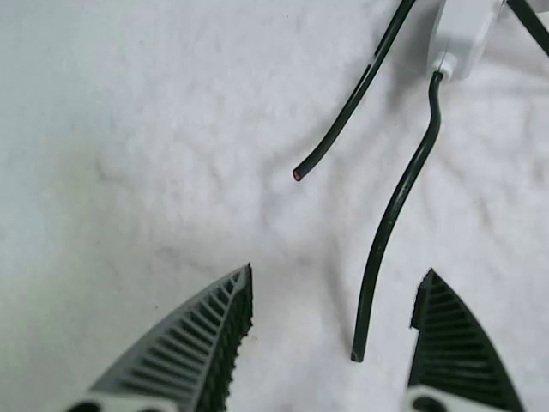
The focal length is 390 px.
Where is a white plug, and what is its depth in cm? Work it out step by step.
Pixel: (464, 21)
Edges: (434, 28), (486, 44)
Size in the image = sqrt((486 - 434)^2 + (44 - 28)^2) = 54 px
True size ≈ 1.9 cm
Depth = focal length * true size / size in the image = 390 * 1.9 / 54 = 13.7 cm
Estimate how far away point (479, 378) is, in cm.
8.4
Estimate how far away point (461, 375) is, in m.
0.086
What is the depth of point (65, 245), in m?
0.171
